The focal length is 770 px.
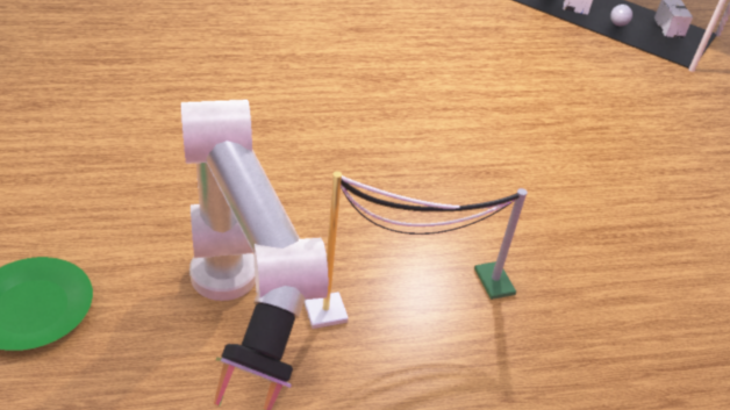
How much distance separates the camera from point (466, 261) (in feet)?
5.47

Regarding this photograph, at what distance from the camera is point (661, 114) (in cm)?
216.2

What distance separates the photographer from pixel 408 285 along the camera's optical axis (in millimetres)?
1603

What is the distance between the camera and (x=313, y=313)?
1.51 m

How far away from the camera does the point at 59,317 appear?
1456mm

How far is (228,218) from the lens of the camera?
141.4cm

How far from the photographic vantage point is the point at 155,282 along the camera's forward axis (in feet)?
5.07

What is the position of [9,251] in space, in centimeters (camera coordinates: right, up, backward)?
(-72.9, -9.6, -157.1)

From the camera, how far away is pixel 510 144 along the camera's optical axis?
78.50 inches

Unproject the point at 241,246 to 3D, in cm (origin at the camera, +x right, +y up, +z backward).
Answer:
(-23.5, -8.0, -145.1)

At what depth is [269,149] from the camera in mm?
1890

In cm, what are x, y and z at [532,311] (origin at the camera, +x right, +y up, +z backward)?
(34.7, -22.1, -157.9)
